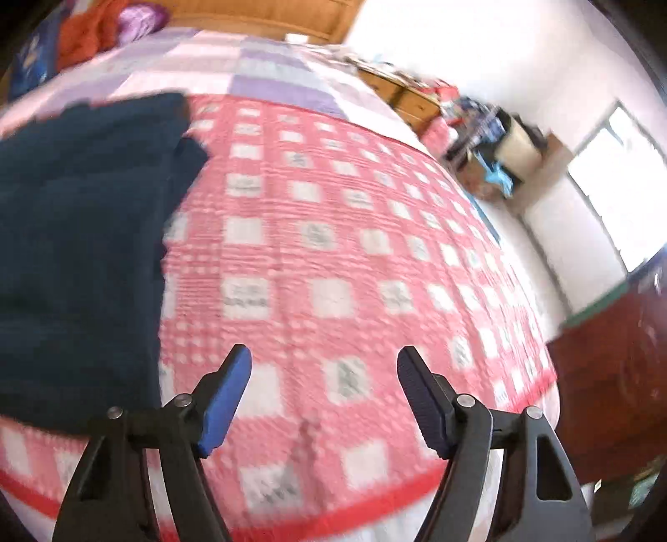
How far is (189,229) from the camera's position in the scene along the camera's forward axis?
0.688ft

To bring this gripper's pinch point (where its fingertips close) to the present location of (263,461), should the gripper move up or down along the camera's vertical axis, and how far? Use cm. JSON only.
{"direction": "down", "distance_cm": 8.6}

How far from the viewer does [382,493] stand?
0.152m

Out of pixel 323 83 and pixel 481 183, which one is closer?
pixel 323 83

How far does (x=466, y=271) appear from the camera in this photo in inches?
14.65

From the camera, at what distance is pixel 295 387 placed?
0.585ft

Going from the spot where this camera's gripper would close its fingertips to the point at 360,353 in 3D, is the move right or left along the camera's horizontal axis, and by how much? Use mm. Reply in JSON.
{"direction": "right", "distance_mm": 27}

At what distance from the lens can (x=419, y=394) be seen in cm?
8.6

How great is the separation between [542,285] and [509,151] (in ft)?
4.760

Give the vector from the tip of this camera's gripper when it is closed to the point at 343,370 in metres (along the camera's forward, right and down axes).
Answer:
(0.072, 0.011, 0.036)

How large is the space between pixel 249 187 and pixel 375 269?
0.171 meters

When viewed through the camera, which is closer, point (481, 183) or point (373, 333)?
point (373, 333)

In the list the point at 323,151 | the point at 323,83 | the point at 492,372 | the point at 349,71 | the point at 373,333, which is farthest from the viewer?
the point at 349,71

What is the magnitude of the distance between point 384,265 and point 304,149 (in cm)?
22.6

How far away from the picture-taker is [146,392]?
12.6 centimetres

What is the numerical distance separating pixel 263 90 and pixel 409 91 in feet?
5.458

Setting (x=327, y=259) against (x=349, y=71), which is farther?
(x=349, y=71)

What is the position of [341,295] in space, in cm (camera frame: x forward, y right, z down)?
(24.1, 1.2, 1.3)

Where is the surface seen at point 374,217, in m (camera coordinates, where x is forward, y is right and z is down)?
(0.334, 0.063, -0.088)

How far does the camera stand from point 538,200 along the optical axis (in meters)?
2.115

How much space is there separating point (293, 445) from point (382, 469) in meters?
0.080

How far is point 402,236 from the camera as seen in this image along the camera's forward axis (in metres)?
0.339

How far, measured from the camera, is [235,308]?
0.630 ft

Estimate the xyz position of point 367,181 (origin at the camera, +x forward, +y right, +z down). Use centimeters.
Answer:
(38.2, 6.3, -16.0)

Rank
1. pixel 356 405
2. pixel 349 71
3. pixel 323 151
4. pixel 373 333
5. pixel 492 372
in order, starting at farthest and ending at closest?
pixel 349 71 > pixel 323 151 > pixel 492 372 > pixel 373 333 > pixel 356 405

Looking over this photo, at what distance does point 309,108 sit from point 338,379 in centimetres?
55.4

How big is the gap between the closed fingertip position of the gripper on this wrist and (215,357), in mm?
92
